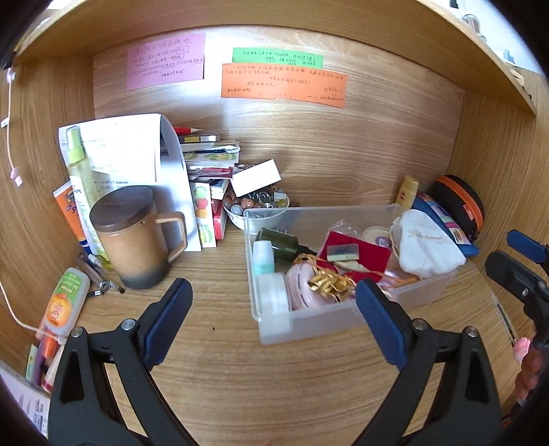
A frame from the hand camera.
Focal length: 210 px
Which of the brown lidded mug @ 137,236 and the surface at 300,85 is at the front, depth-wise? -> The brown lidded mug @ 137,236
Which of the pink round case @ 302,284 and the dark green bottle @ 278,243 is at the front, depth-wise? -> The pink round case
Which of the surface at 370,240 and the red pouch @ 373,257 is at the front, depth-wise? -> The red pouch @ 373,257
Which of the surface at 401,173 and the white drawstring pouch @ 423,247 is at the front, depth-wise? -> The white drawstring pouch @ 423,247
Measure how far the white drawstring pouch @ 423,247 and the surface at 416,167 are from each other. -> Around 11.4 inches
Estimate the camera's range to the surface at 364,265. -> Around 8.0 inches
